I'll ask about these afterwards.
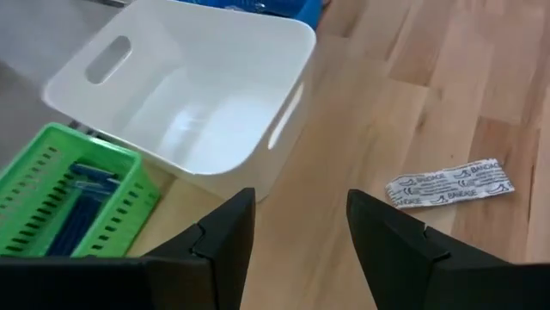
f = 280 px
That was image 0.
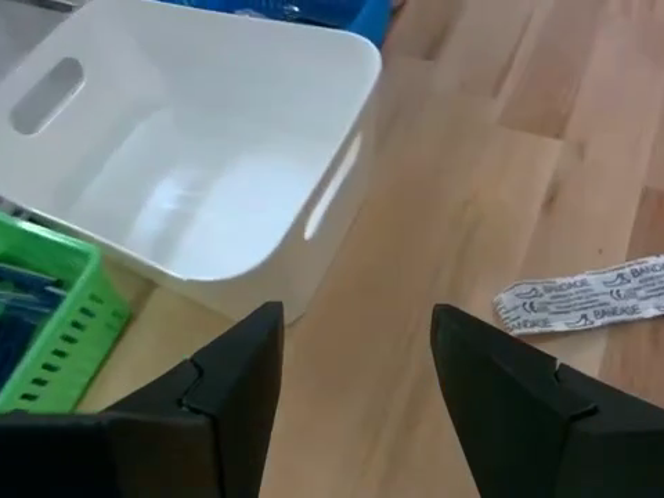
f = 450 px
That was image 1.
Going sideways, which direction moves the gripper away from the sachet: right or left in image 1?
left
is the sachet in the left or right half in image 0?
right
